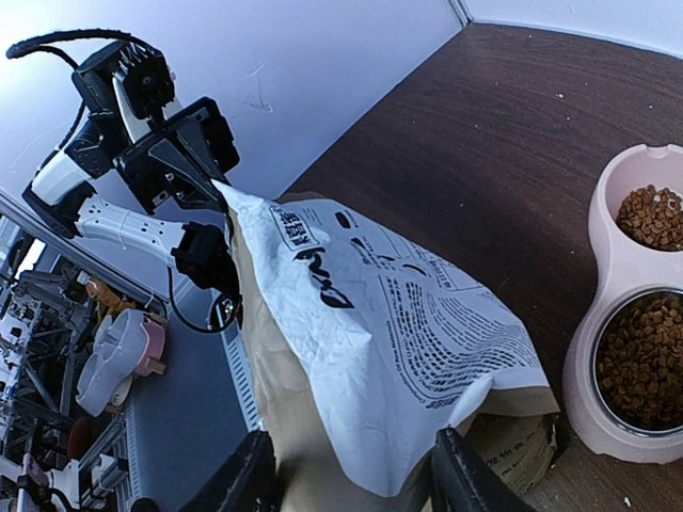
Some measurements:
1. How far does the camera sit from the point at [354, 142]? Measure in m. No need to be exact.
0.68 m from the camera.
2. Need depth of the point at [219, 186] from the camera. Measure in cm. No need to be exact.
Maybe 23 cm.
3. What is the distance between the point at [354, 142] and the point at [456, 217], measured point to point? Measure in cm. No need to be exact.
About 31 cm apart.
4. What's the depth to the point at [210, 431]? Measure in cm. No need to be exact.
Somewhere near 49 cm.
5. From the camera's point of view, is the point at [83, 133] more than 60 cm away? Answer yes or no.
no
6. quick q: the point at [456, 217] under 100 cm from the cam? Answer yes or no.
yes
